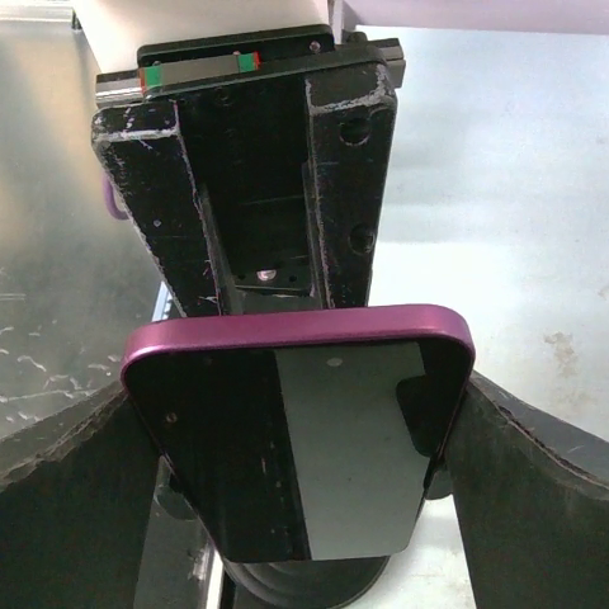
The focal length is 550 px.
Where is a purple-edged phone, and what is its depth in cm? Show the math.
Position in the image: (297, 405)
Endpoints: (158, 444), (449, 427)
Size in the image = √((449 − 158)² + (444 − 427)²) = 291 px
True size ≈ 6.6 cm
Depth = focal length × true size / size in the image = 550 × 6.6 / 291 = 12.5 cm
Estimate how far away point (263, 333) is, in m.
0.101
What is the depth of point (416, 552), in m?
0.333
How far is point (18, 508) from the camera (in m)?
0.072
